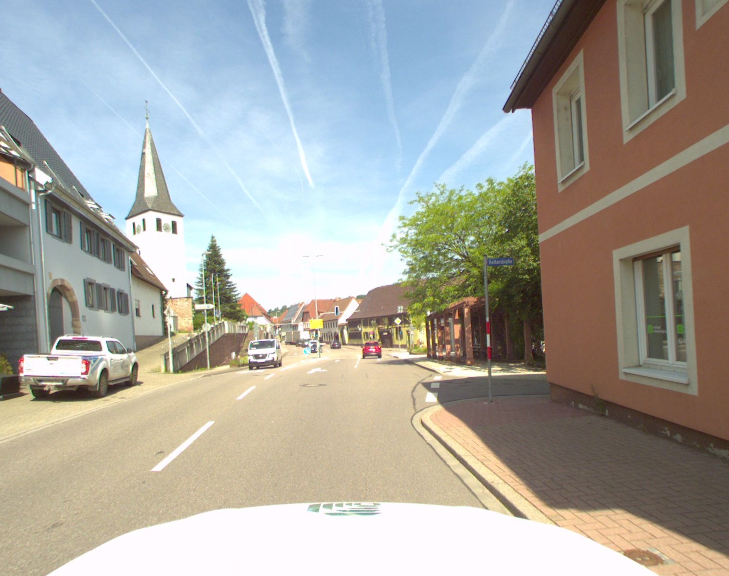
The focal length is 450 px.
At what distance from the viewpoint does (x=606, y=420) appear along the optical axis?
640cm

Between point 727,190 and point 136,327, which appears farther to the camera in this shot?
point 136,327

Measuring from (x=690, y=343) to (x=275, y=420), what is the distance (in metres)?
6.01

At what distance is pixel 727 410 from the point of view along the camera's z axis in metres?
4.29

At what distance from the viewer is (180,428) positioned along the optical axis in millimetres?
7191

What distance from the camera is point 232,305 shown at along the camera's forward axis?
70.4 meters

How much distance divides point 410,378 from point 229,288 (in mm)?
62374

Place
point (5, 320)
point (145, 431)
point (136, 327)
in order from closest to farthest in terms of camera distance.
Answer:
point (145, 431) → point (5, 320) → point (136, 327)

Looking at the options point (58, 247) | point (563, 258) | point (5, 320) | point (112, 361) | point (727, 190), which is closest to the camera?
point (727, 190)

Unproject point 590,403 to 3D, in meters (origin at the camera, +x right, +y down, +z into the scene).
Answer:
(3.54, 1.83, 7.17)

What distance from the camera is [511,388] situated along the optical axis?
1158 cm

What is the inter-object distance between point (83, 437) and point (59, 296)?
16.0m

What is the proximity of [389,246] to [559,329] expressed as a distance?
56.3ft

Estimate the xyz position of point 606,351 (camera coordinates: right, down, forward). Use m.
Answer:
(3.52, 0.95, 6.78)

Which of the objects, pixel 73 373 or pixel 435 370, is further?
pixel 435 370

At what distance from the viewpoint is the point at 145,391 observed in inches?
546

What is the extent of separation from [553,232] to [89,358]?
1178cm

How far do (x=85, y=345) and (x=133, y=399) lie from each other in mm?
2855

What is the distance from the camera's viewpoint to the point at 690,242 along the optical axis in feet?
15.8

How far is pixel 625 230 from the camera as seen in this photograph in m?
6.03

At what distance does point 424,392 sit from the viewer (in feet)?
36.1

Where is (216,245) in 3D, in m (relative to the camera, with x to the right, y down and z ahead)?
(-24.16, -6.54, 72.11)
